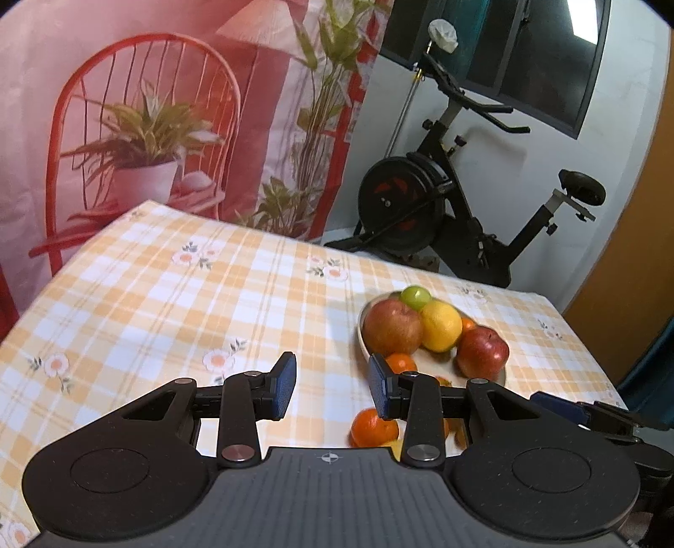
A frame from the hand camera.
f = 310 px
Question: Give me the depth of the tangerine at pixel (x=374, y=428). Use metres.
Answer: 0.229 meters

Question: camera to the plate at pixel (x=362, y=337) distance pls
Use metres.
Answer: 0.331 meters

Question: Which of the two, the point at (x=427, y=403) or the point at (x=543, y=269), is further from the camera?
Answer: the point at (x=543, y=269)

Question: Determine whether the point at (x=219, y=361) is positioned at a distance of less than 0.39 meters from the camera.
Answer: yes

Question: The point at (x=285, y=313) is how far from the camera? Use metres.
Answer: 0.363 meters

Question: What's the depth of the point at (x=437, y=264) in this frame? Use metres.
Answer: 1.531 meters

